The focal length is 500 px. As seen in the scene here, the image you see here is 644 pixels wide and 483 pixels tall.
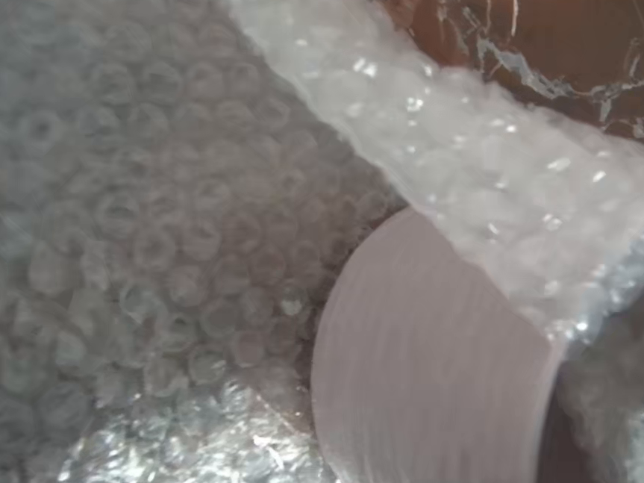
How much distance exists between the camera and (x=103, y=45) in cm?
13.5

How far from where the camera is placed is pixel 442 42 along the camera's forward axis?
0.17 m

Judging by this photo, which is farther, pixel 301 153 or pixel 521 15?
pixel 521 15

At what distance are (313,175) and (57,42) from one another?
64 millimetres

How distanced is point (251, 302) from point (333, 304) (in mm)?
22

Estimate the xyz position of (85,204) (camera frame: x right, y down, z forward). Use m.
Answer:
(-0.053, -0.008, 0.133)

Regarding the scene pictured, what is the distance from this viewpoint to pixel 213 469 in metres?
0.14

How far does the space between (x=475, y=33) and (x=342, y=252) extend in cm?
8.7

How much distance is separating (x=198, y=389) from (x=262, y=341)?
0.02 metres

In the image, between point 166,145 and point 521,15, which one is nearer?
point 166,145

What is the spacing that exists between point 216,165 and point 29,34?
4.6 cm

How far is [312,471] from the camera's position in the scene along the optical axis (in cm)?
15.0

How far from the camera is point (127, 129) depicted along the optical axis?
136 millimetres

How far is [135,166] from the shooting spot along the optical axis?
13.7 cm

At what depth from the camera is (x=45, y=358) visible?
13.0 centimetres

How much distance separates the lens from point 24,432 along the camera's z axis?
0.423ft

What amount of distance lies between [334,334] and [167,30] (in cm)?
8.4

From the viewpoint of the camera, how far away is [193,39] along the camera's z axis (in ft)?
0.46

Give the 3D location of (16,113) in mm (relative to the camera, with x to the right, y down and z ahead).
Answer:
(-65, -26, 130)

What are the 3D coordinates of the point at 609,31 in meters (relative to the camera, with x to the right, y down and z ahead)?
(0.121, -0.083, 0.192)
